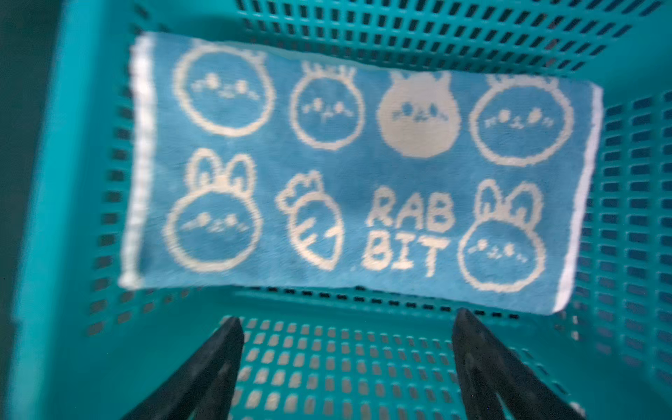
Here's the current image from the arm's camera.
Compute the real length of the folded blue towel located at (327, 174). Measure in cm. Answer: 27
